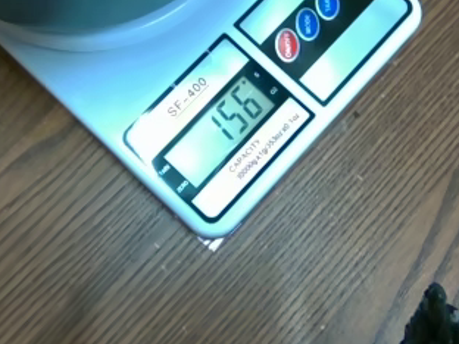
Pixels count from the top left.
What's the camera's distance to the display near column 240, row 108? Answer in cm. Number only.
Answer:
21.3
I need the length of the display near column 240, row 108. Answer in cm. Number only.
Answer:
5.2
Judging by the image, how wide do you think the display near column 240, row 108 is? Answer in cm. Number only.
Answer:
2.1
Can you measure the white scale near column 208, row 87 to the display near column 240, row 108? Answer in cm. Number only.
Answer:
1.7
